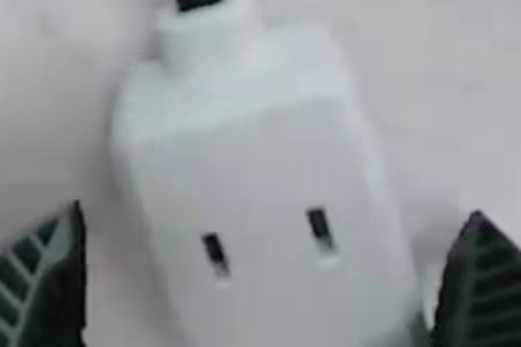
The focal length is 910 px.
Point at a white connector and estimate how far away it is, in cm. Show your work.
Pixel: (245, 150)
Edge pixels: (156, 254), (386, 182)
Apparent span = √((386 − 156)² + (254 − 182)²) = 241 px
Physical span ≈ 3.0 cm
Depth = focal length × physical span ÷ apparent span = 910 × 3.0 ÷ 241 = 11.3 cm
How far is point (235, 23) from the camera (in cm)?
11.1
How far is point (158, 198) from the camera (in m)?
0.112
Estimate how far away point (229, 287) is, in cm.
11.5
